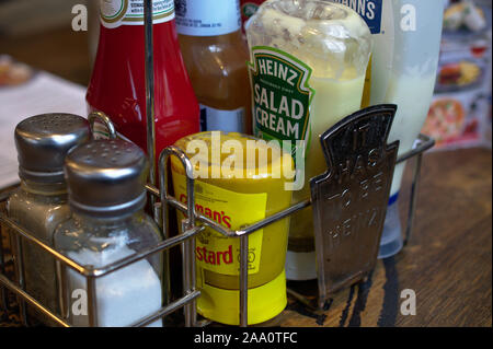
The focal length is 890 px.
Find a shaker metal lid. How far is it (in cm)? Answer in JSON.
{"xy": [106, 177], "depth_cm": 40.6}
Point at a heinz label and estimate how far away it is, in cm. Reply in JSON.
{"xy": [281, 96], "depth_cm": 49.2}
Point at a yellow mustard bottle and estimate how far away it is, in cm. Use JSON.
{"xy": [234, 214], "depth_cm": 45.9}
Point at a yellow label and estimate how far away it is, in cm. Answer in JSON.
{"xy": [228, 218], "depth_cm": 46.1}
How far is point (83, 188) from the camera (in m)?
0.409
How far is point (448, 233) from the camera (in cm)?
63.1
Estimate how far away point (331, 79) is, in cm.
48.5
